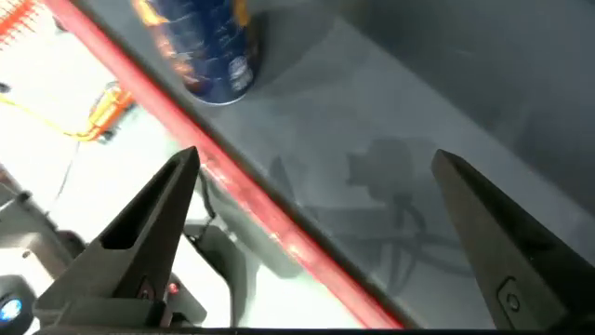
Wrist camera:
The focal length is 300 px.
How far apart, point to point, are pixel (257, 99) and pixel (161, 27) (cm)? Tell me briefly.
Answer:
The actual distance between pixel (257, 99) and pixel (161, 27) is close to 10.0 cm.
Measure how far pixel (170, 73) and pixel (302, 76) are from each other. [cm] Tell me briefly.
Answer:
In the real scene, pixel (170, 73) and pixel (302, 76) are separated by 11.3 cm, point to point.
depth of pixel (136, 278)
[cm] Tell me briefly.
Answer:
The range from the camera to pixel (136, 278) is 7.4 cm.
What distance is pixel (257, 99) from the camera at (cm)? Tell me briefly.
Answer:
Pixel (257, 99) lies at roughly 25.6 cm from the camera.
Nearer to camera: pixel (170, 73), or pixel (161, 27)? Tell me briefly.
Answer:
Out of pixel (170, 73) and pixel (161, 27), closest to the camera is pixel (161, 27).
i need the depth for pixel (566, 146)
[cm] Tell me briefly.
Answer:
Pixel (566, 146) is at a depth of 25.0 cm.
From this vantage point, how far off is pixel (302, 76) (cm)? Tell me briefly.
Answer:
Pixel (302, 76) has a depth from the camera of 26.1 cm.
